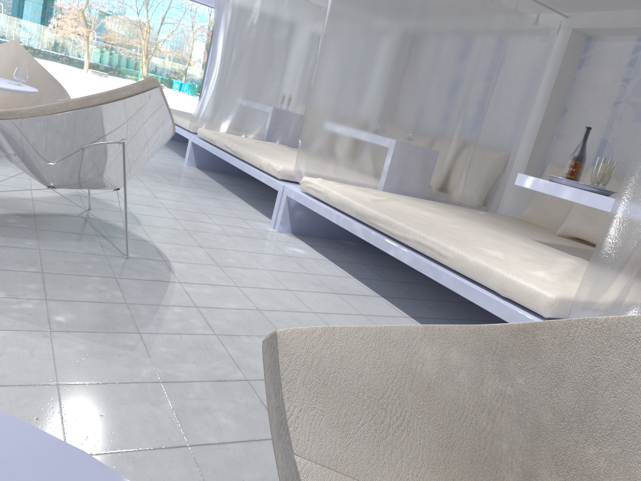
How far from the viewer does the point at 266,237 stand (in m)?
3.38

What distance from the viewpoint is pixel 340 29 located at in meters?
3.41

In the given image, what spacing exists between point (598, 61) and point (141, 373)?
4.15 m

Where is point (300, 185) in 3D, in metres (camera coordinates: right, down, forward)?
(-0.14, -0.38, 3.78)

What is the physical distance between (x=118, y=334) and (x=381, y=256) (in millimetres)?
2248

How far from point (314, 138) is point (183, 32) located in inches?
271

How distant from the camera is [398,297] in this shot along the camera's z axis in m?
2.83

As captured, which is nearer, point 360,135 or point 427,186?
point 360,135

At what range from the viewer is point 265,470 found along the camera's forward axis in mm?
1225

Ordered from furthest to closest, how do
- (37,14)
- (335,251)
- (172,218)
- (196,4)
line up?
(196,4)
(37,14)
(335,251)
(172,218)

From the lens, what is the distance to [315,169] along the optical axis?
360cm

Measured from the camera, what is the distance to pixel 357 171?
3.83m

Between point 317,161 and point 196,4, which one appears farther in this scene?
point 196,4

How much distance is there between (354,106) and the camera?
362 centimetres

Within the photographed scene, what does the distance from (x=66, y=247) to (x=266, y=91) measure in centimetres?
372

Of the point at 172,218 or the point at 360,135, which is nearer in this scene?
the point at 172,218

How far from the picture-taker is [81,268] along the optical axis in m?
2.11

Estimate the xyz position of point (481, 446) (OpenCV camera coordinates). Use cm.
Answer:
(25, 31, 85)

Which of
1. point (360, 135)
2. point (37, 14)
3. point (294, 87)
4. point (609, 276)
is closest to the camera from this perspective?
point (609, 276)

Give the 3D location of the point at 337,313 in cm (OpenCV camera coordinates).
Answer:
(7, 31, 236)

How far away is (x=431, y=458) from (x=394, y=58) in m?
3.27

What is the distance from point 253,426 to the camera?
4.53 feet

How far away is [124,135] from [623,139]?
345cm
